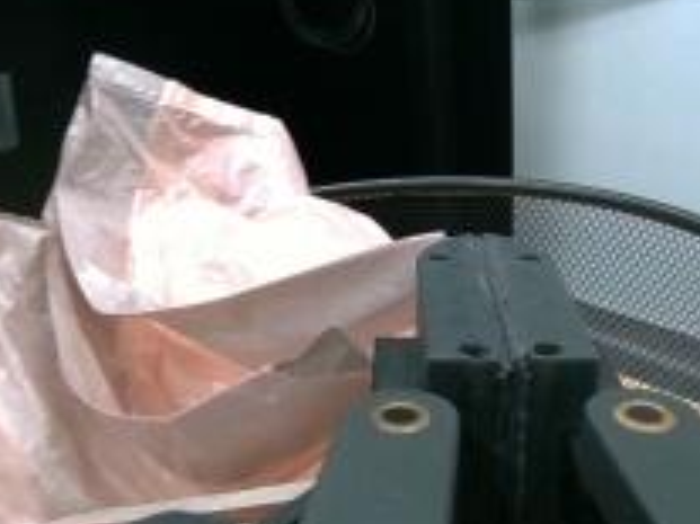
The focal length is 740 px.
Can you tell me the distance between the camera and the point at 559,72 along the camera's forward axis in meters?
1.761

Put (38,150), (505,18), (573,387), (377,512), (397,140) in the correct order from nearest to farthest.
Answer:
(377,512) < (573,387) < (38,150) < (505,18) < (397,140)

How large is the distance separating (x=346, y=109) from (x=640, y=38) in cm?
69.2

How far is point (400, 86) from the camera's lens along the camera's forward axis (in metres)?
1.769

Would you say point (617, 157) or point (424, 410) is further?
point (617, 157)

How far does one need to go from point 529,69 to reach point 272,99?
0.666 meters

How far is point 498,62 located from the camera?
1624mm

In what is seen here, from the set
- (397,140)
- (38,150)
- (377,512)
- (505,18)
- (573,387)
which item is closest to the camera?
(377,512)

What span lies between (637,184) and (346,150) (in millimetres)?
704

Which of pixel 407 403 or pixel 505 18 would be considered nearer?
pixel 407 403

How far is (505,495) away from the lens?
0.273 feet

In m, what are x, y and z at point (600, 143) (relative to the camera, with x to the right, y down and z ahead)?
(0.613, -0.290, 1.745)

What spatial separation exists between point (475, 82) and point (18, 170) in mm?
967

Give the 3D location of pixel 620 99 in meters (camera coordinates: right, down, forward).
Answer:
(0.634, -0.380, 1.663)

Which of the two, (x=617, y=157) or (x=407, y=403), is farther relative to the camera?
(x=617, y=157)

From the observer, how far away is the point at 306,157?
172.9cm

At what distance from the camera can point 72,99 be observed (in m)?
1.380

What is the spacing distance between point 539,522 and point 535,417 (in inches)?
0.51

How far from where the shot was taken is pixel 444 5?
1641 mm

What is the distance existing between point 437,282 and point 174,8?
58.68 inches

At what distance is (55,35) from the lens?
133.7 cm

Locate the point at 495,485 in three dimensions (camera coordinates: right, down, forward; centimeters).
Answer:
(1.7, 2.5, 8.2)

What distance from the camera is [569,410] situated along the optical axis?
8.0cm
